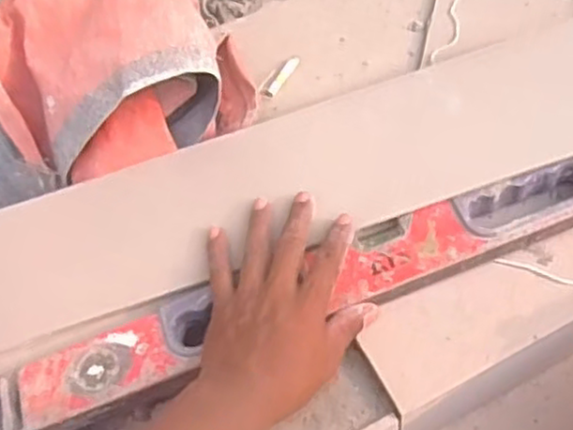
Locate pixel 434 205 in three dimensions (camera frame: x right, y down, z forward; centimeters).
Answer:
(11.3, -0.8, 52.9)

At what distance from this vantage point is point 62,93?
0.59 m

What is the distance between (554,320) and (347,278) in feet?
0.51

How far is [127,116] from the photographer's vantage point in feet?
1.90

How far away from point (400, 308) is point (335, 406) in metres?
0.09

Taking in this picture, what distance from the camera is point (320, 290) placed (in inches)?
18.82

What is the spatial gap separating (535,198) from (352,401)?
21.8 centimetres

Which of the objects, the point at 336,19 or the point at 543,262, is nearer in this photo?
the point at 543,262

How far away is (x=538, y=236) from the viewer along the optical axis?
0.52 meters

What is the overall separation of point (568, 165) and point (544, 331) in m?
0.13

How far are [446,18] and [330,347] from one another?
355mm

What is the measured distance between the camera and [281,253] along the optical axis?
1.669 feet

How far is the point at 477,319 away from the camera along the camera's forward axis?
0.51 metres

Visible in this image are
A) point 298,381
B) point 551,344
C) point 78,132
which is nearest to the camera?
point 298,381

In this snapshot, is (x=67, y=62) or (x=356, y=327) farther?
(x=67, y=62)

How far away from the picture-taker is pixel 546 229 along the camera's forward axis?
514 millimetres

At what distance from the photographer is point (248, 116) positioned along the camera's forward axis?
2.012 ft

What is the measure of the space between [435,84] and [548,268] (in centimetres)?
17.0

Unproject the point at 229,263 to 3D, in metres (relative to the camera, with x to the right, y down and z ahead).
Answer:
(-0.042, 0.036, 0.523)

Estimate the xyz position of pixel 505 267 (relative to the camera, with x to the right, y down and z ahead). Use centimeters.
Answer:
(16.9, 4.0, 52.9)

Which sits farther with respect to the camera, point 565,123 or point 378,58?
point 378,58

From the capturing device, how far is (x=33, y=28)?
616 millimetres

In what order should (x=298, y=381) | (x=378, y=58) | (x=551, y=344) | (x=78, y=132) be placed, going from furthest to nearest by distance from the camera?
(x=378, y=58)
(x=78, y=132)
(x=551, y=344)
(x=298, y=381)
